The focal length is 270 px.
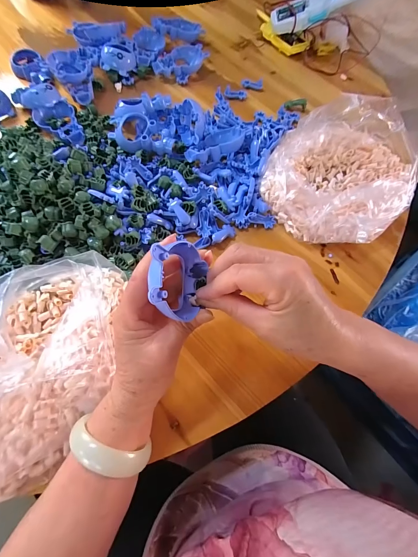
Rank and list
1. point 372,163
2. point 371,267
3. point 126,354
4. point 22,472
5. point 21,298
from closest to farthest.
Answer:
point 126,354
point 22,472
point 21,298
point 371,267
point 372,163

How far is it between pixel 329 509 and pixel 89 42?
732 millimetres

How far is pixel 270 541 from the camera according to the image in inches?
8.70

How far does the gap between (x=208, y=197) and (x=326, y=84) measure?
39.5cm

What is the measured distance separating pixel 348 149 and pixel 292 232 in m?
0.18

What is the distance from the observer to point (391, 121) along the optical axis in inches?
14.84

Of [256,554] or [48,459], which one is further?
[48,459]

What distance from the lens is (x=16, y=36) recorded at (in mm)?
536

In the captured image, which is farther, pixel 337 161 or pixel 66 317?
pixel 337 161

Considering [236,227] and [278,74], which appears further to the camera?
[278,74]

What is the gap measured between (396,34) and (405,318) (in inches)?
27.18

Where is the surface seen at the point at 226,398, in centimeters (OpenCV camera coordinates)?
(1.8, 12.8, 29.0)

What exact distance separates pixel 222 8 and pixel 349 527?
929mm

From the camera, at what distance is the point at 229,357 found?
1.012 ft

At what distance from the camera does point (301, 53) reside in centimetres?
56.8

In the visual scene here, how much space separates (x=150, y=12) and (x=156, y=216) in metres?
0.60

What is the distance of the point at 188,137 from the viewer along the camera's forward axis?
43.1 centimetres

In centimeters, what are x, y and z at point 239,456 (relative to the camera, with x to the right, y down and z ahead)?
(4.1, 24.6, 37.4)

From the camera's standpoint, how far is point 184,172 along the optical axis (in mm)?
391

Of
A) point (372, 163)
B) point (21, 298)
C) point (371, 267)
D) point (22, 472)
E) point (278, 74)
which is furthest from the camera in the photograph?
point (278, 74)

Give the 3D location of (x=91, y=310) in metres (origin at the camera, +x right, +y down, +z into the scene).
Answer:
(-0.125, 0.033, 0.282)

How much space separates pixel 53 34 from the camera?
0.55 m

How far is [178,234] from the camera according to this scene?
0.36 meters
